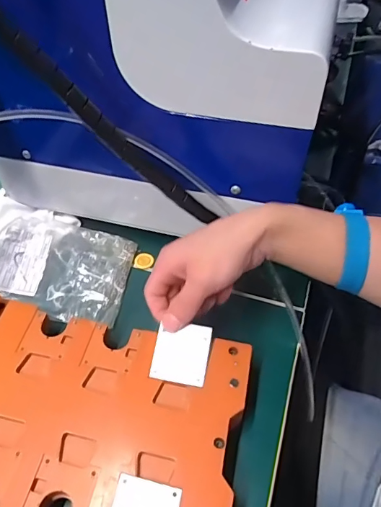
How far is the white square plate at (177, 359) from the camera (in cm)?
35.2
